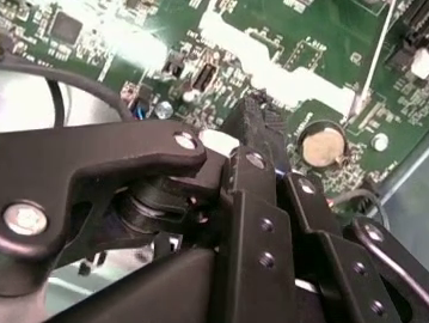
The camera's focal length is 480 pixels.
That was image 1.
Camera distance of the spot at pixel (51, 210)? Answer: approx. 0.076 m
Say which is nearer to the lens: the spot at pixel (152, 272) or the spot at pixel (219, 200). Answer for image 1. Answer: the spot at pixel (152, 272)
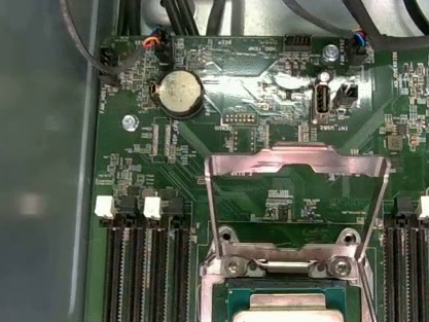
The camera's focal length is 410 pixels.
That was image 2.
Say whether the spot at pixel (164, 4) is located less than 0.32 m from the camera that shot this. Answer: yes
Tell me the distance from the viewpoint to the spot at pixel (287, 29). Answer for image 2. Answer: approx. 0.211 m
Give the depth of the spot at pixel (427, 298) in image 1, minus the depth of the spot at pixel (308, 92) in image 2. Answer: -0.082 m
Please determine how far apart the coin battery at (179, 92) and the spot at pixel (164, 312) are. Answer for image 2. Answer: approx. 0.098 m
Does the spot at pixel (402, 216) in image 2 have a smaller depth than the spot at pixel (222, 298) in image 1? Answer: no
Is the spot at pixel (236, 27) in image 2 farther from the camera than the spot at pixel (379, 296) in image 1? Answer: yes
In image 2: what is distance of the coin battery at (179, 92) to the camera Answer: approx. 0.190 m
